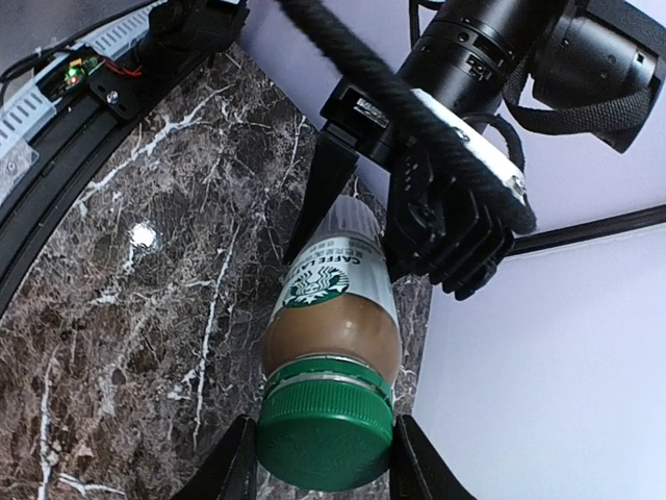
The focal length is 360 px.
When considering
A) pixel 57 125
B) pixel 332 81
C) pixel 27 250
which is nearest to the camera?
pixel 27 250

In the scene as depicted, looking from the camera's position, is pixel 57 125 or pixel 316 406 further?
pixel 57 125

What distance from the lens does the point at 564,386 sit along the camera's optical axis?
0.54 m

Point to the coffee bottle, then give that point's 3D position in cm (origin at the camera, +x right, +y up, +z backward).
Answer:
(333,302), at (0.3, -1.6, -11.3)

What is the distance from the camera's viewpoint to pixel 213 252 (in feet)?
1.36

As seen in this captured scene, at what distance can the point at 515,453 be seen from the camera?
0.53 m

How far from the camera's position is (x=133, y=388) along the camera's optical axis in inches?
12.08

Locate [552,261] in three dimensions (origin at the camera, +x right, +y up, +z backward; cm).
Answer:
(52.4, -2.5, -70.2)

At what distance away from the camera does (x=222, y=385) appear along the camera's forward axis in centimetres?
38.6

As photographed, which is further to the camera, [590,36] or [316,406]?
[590,36]

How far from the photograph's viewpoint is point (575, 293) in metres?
0.62

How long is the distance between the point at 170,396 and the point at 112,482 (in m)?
0.12

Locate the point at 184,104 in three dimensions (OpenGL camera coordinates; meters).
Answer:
(-0.179, 0.189, -0.413)

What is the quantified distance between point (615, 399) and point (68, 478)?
2.636ft

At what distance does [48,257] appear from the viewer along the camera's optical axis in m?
0.27

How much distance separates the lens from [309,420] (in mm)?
83

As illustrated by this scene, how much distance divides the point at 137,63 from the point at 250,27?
0.823 ft

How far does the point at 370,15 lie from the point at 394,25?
1.58 inches
